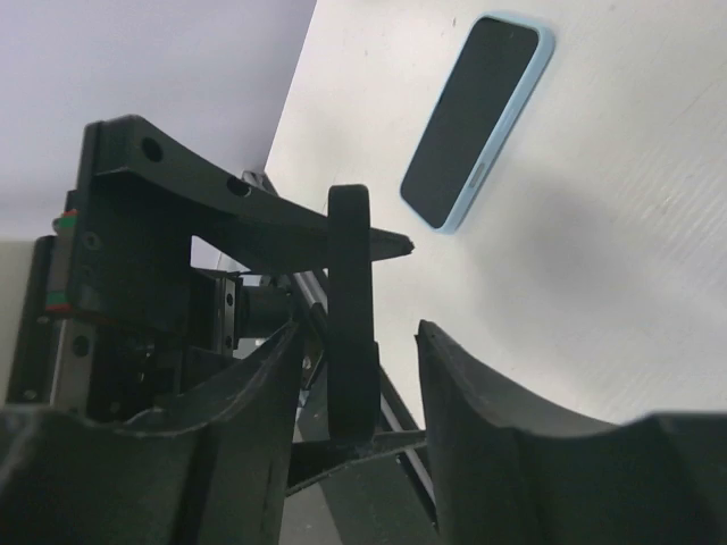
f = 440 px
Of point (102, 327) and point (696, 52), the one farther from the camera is point (696, 52).
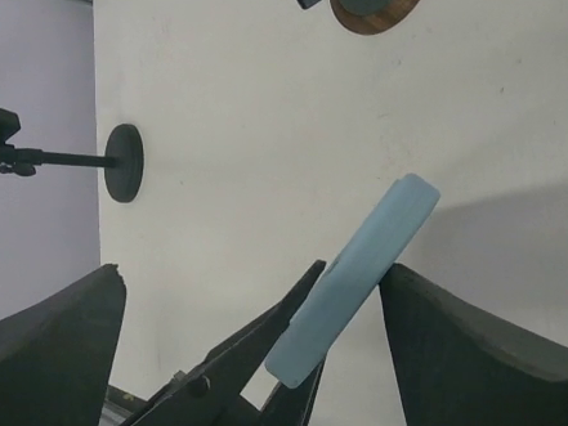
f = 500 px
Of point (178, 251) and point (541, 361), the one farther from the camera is point (178, 251).
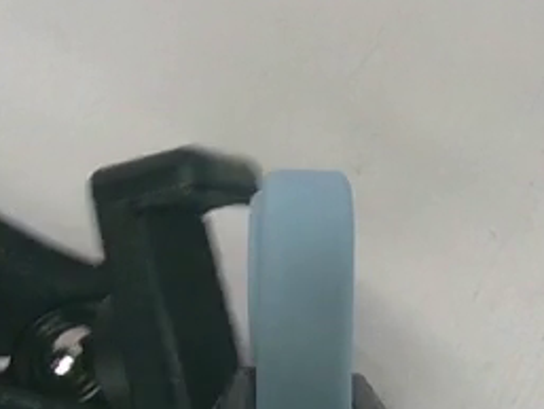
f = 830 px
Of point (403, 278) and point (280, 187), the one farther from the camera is point (403, 278).
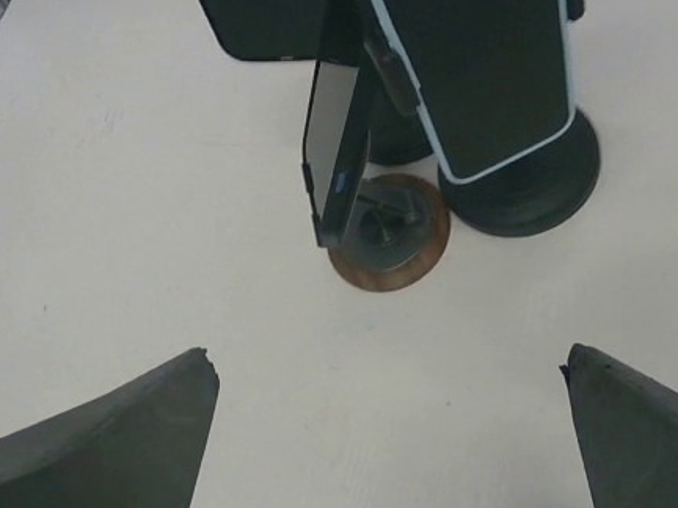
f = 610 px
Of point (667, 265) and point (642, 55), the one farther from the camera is point (642, 55).
